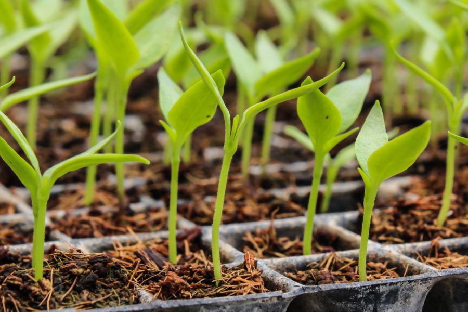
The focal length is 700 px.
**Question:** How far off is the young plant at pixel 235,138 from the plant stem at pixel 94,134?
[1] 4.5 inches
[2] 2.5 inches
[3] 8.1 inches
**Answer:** [1] 4.5 inches

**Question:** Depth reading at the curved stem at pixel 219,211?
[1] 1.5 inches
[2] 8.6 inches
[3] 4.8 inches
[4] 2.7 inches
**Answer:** [2] 8.6 inches

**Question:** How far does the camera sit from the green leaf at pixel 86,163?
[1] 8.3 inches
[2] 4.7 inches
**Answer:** [1] 8.3 inches

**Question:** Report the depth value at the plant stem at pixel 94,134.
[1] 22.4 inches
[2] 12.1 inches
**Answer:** [2] 12.1 inches

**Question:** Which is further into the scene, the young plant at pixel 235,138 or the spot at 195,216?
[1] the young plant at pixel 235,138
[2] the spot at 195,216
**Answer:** [2] the spot at 195,216

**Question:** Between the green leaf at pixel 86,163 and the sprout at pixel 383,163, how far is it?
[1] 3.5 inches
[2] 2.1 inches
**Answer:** [1] 3.5 inches

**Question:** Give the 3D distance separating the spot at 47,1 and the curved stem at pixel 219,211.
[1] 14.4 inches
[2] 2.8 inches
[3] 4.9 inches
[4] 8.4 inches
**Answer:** [4] 8.4 inches

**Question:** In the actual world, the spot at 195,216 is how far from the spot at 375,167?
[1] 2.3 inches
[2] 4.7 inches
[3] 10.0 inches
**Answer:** [2] 4.7 inches

